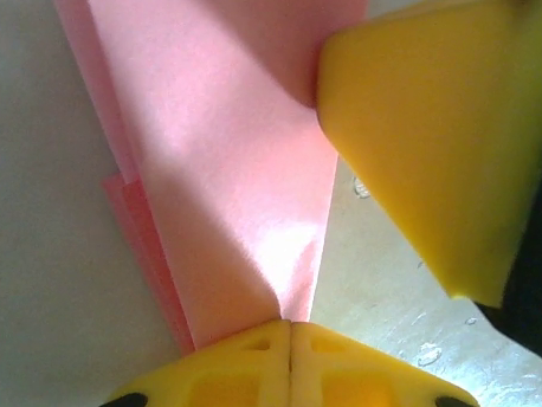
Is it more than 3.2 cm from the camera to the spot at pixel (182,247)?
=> Yes.
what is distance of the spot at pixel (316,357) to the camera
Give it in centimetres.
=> 7.6
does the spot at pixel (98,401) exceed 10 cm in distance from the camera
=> No.
